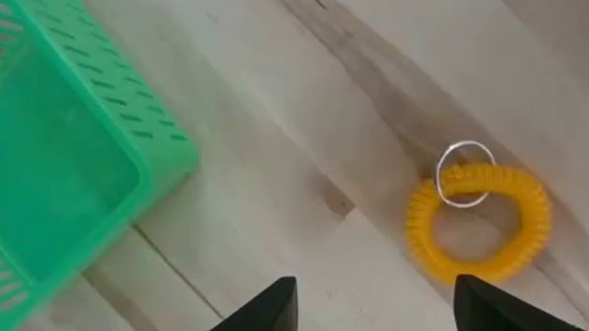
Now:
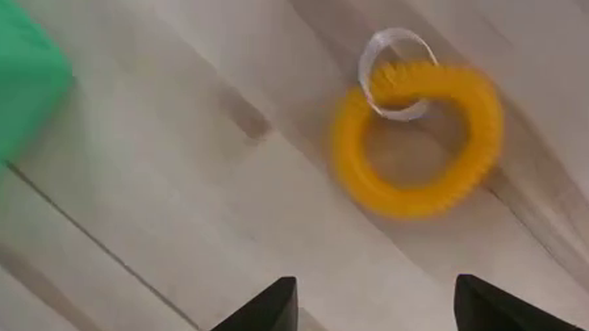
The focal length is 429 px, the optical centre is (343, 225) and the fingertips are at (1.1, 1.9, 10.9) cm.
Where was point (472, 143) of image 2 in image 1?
[525, 230]
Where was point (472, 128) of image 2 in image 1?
[525, 217]
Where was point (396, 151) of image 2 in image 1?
[459, 233]
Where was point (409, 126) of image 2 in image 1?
[472, 214]
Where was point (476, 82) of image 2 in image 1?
[530, 182]
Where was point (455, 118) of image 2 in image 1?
[511, 210]
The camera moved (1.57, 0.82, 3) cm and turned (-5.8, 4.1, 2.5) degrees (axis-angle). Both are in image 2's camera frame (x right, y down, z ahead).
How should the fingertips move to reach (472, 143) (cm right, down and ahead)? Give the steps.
Match in image 1: (525, 230)
Lens distortion: small
Without the rotation = (525, 230) rotated by (5.8, -4.1, -2.5) degrees = (490, 180)
Disparity in y = 180 - 143 = 37 px
Pixels from centre = 180 - 225 = -45 px
Depth = (focal length * move down - pixels from centre * move ahead) / disparity = (429 * 0.82 - (-45) * 3) / 37 = (351.78 - (-135)) / 37 = 486.78 / 37 = 13.2 cm
Right of the camera = (x - centre x) * depth / focal length = (472 - 343) * 13.2 / 429 = 4.0 cm
Down from the camera = (y - centre y) * depth / focal length = (143 - 225) * 13.2 / 429 = -2.5 cm
Offset = (right, down, depth) - fingertips = (4.0, -2.5, 13.2) - (1.1, 1.9, 10.9) = (2.9, -4.4, 2.3) cm
Would closing now pinch that exact spot? no
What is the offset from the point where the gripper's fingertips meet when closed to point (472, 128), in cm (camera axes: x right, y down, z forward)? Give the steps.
Match in image 1: (525, 217)
Lens distortion: small
Without the rotation = (525, 217) rotated by (5.8, -4.1, -2.5) degrees = (490, 167)
Disparity in y = 167 - 128 = 39 px
Pixels from centre = 167 - 225 = -58 px
Depth = (focal length * move down - pixels from centre * move ahead) / disparity = (429 * 0.82 - (-58) * 3) / 39 = (351.78 - (-174)) / 39 = 525.78 / 39 = 13.5 cm
Right of the camera = (x - centre x) * depth / focal length = (472 - 343) * 13.5 / 429 = 4.1 cm
Down from the camera = (y - centre y) * depth / focal length = (128 - 225) * 13.5 / 429 = -3.1 cm
Offset = (right, down, depth) - fingertips = (4.1, -3.1, 13.5) - (1.1, 1.9, 10.9) = (3.0, -5.0, 2.6) cm
Would closing now pinch that exact spot? no
